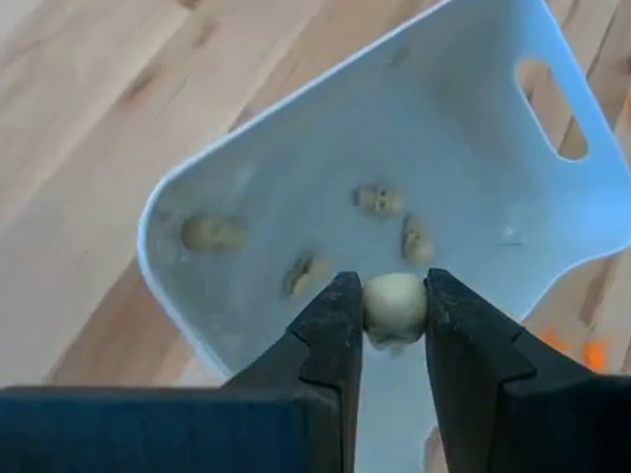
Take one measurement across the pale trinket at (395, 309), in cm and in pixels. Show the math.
True size: about 1.5 cm
Endpoints: (393, 274), (398, 347)
Size in the image = sqrt((398 - 393)^2 + (347 - 274)^2) = 73 px
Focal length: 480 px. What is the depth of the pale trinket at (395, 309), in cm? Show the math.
Distance = focal length * true size / size in the image = 480 * 1.5 / 73 = 9.9 cm
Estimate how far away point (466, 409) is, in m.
0.071
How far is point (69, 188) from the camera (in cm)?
18.9
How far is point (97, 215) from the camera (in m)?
0.193
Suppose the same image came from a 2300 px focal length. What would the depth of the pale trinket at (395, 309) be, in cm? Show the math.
Distance = focal length * true size / size in the image = 2300 * 1.5 / 73 = 47.3 cm
